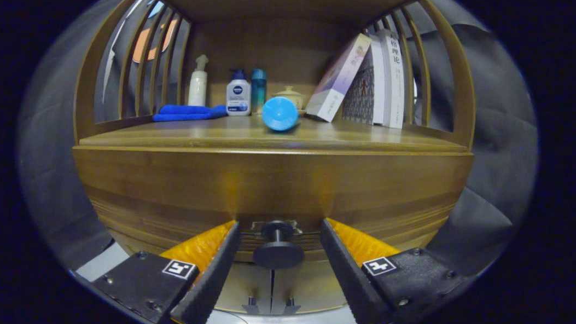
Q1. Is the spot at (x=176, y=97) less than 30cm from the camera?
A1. no

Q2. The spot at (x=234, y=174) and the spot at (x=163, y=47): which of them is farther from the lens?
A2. spot at (x=163, y=47)

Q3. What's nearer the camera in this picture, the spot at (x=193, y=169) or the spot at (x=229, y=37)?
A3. spot at (x=193, y=169)

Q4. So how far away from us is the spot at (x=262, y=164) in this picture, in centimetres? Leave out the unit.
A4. 11.8

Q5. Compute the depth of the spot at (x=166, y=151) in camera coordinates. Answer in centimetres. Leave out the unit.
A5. 10.7

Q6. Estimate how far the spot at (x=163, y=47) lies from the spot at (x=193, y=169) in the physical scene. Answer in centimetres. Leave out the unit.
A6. 38.9

